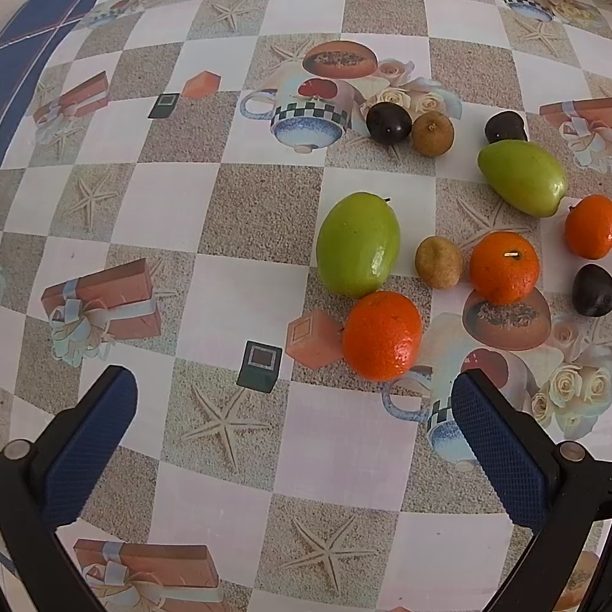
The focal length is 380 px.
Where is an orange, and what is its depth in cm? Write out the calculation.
Position in the image: (382, 334)
Opposite edges: (372, 380), (391, 292)
Size in pixels = √((391 - 372)² + (380 - 292)²) = 90 px
Actual size ≈ 3.9 cm
Distance from the camera = focal length × actual size / size in pixels = 380 × 3.9 / 90 = 16.5 cm
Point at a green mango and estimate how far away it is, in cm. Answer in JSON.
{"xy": [523, 174], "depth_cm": 16.6}
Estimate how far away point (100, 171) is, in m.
0.25
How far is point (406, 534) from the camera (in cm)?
15.0
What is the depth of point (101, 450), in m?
0.08
